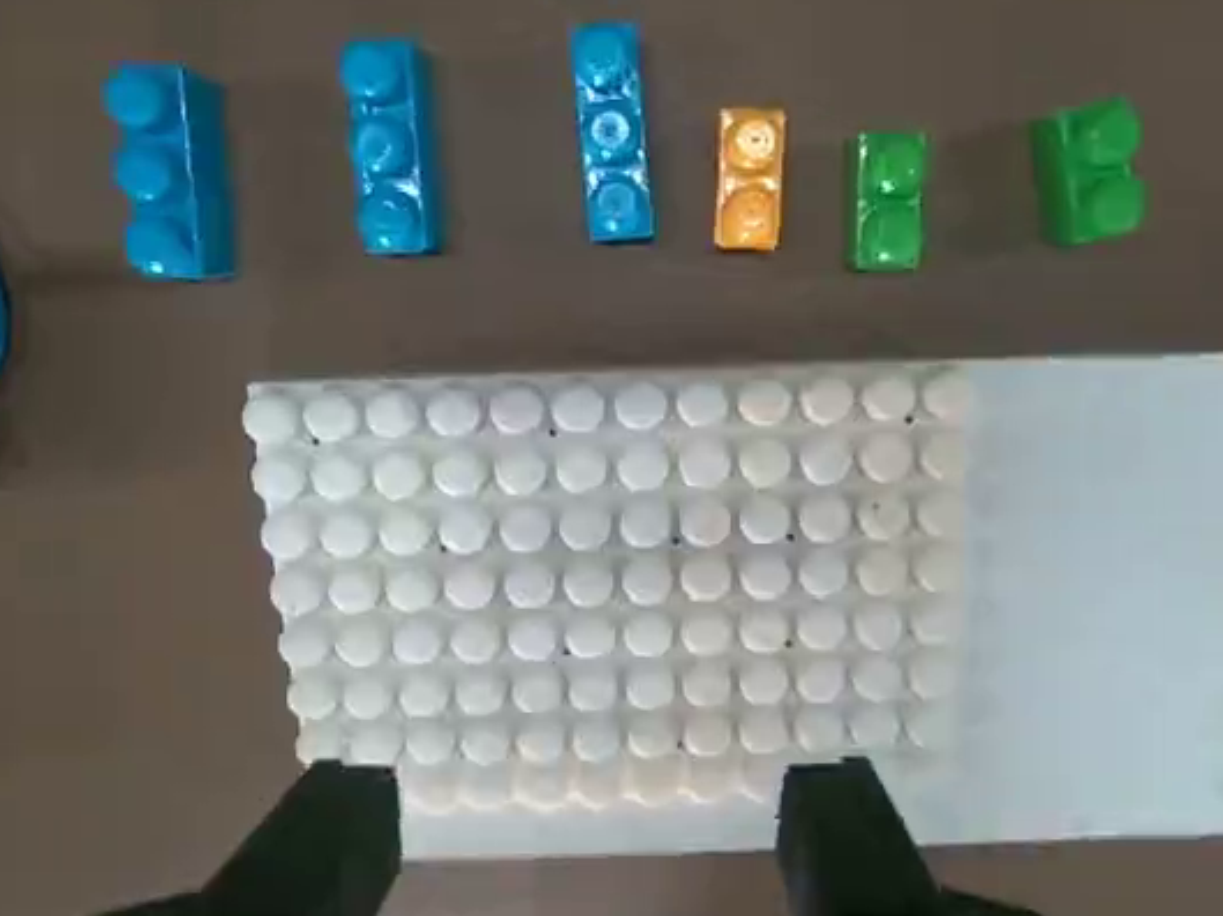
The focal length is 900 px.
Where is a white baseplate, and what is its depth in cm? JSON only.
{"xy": [576, 600], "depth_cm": 48.0}
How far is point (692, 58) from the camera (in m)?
0.44
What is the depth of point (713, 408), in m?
0.45
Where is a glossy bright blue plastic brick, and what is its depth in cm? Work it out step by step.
Pixel: (384, 70)
Edges: (382, 41), (399, 253)
Apparent span = √((399 - 382)² + (253 - 41)²) = 213 px
Physical span ≈ 9.2 cm
Distance from the camera = focal length × physical span / apparent span = 900 × 9.2 / 213 = 38.9 cm
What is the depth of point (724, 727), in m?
0.50
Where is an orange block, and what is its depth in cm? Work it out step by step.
Pixel: (750, 133)
Edges: (747, 247), (753, 108)
Apparent span = √((753 - 747)² + (247 - 108)²) = 139 px
Physical span ≈ 6.1 cm
Distance from the camera = focal length × physical span / apparent span = 900 × 6.1 / 139 = 39.5 cm
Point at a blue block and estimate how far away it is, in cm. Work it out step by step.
Pixel: (165, 109)
Edges: (160, 64), (179, 279)
Apparent span = √((179 - 160)² + (279 - 64)²) = 216 px
Physical span ≈ 9.5 cm
Distance from the camera = focal length × physical span / apparent span = 900 × 9.5 / 216 = 39.6 cm
